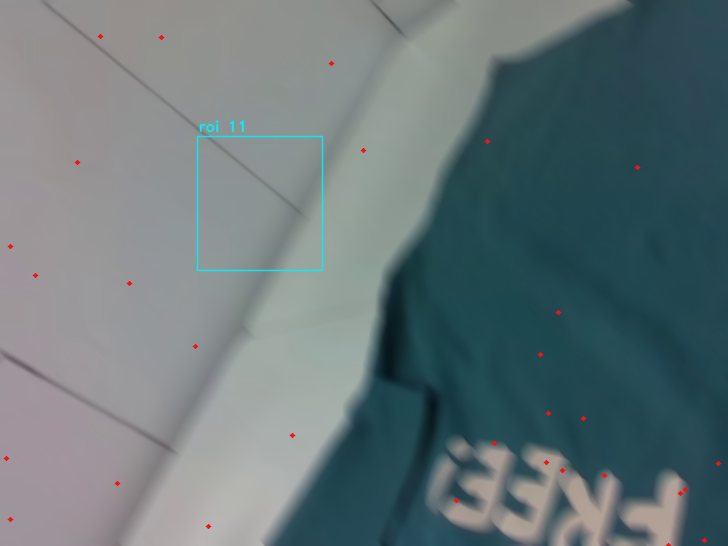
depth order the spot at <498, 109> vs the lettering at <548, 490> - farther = spot at <498, 109>
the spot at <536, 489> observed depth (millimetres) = 398
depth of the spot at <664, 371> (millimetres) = 377
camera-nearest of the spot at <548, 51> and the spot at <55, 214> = spot at <548, 51>
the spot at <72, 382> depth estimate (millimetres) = 844
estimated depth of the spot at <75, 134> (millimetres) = 879
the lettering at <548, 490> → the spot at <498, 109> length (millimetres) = 455
